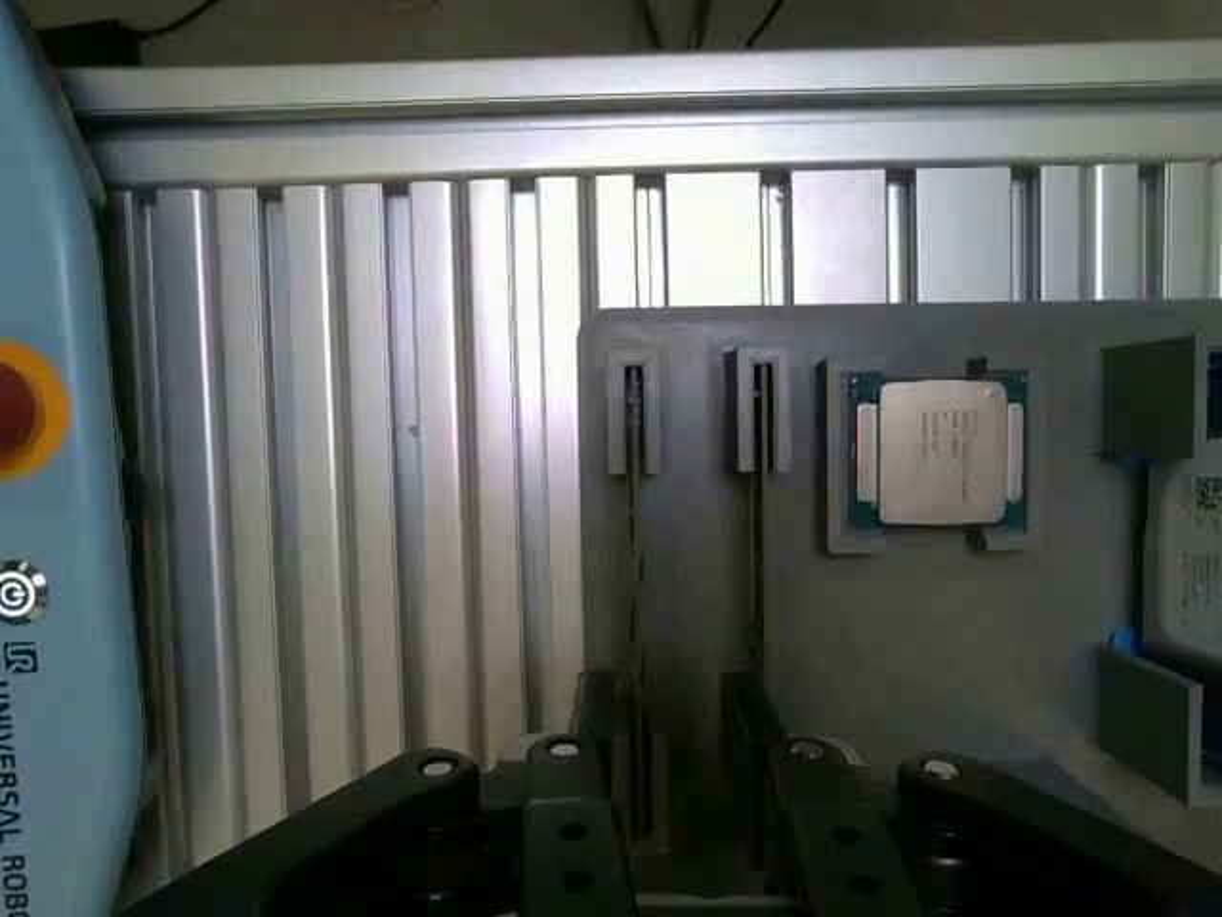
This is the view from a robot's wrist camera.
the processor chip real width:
3.9 cm.
